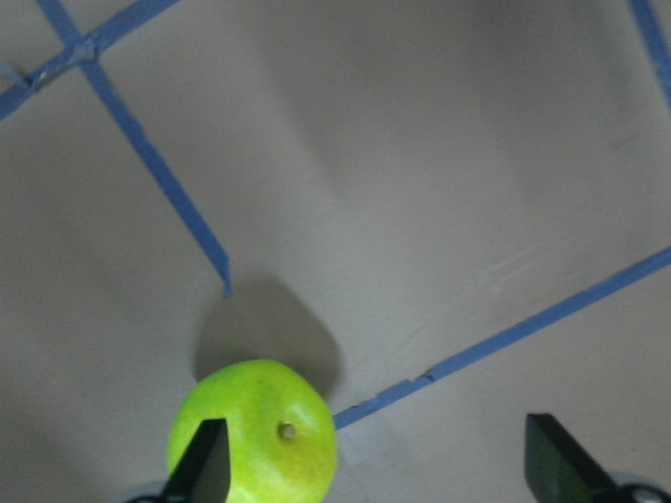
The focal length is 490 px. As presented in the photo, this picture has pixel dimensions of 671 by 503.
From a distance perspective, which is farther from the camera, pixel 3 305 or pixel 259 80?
pixel 3 305

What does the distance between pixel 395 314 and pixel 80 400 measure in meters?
0.189

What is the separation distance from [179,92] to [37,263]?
12.0 centimetres

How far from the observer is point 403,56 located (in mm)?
230

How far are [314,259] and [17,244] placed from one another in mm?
156

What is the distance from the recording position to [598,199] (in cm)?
25.1

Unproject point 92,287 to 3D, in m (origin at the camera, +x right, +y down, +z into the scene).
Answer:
(-0.132, 0.019, 0.262)

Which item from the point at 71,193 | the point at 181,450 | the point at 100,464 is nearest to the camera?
the point at 181,450

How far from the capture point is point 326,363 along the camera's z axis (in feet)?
0.904

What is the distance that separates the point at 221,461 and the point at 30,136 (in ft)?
0.638

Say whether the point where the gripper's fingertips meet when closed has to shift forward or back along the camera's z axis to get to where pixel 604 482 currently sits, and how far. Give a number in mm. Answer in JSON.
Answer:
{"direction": "back", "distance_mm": 50}

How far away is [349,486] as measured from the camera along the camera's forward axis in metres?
0.299

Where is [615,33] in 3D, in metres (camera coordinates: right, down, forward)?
(0.131, -0.103, 0.229)

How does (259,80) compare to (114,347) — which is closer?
(259,80)

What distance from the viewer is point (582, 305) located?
0.267 metres

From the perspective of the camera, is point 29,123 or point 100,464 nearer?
point 29,123

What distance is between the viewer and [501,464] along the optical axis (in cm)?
29.6

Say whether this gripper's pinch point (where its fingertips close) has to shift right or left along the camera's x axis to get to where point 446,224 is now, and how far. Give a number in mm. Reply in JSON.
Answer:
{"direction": "right", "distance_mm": 45}

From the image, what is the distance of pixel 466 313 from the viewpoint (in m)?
0.268

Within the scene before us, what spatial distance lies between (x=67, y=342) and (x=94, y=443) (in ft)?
0.221

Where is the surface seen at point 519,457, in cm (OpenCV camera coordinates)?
(11.0, 12.5, 29.4)

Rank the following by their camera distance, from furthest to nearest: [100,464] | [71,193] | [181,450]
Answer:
1. [100,464]
2. [71,193]
3. [181,450]

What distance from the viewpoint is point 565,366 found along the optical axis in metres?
0.277

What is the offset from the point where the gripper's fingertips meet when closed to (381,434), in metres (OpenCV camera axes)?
(0.014, 0.051, 0.129)

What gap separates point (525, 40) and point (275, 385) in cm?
20.1

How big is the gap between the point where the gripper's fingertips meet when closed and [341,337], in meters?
0.112

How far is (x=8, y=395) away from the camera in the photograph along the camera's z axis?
281 millimetres
